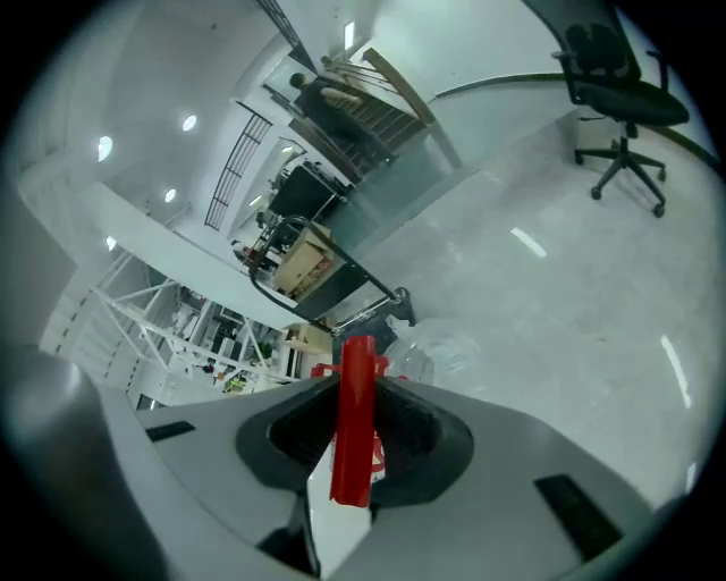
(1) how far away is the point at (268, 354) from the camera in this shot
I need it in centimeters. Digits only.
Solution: 158.9
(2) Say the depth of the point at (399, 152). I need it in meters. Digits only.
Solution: 1.799
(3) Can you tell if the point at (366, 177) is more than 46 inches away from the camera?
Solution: Yep
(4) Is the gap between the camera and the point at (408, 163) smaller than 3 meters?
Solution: Yep
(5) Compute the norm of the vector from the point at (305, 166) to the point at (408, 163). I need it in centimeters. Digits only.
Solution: 129.9
